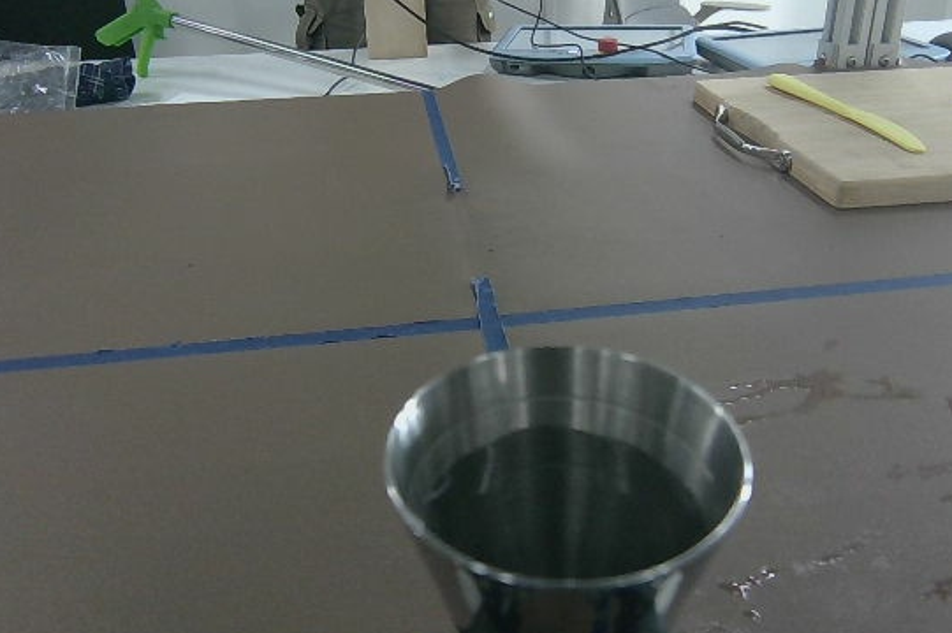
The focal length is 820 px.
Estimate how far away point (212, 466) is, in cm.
28.4
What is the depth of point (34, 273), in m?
0.420
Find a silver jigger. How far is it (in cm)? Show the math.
Position in the image: (569, 605)
Endpoints: (391, 502), (748, 502)
Apparent span = 748 - 391 = 357 px
True span ≈ 5.3 cm
Distance from the camera = focal length · true span / apparent span = 820 · 5.3 / 357 = 12.2 cm
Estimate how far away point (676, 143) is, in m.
0.585
